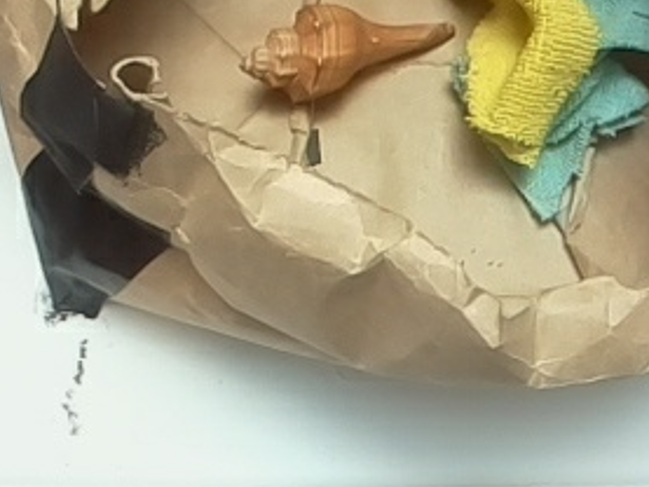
distance to the surface at (462,431) minus distance to the surface at (605,300): 90 millimeters
camera range to the shell at (329,50): 283 millimeters
the surface at (385,167) z-depth: 303 millimeters
the surface at (631,446) distance to camera: 280 millimeters
